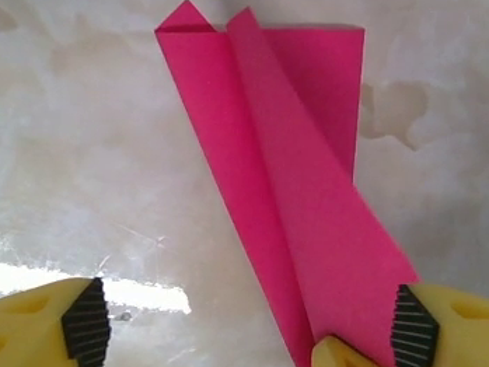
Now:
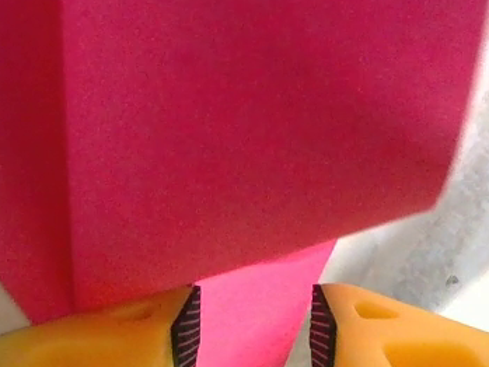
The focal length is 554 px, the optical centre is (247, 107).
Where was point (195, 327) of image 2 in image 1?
on the gripper
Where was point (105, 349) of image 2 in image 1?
on the gripper
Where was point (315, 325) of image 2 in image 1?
on the gripper
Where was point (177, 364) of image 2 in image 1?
on the gripper
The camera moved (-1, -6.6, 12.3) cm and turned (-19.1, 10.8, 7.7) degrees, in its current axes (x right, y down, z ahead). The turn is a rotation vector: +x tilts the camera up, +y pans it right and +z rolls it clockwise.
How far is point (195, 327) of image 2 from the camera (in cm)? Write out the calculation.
Same point in image 1: it moves with the camera, so can't triangulate
Depth ≈ 8.9 cm
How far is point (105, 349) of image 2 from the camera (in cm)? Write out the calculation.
Same point in image 1: it moves with the camera, so can't triangulate
Depth ≈ 7.0 cm
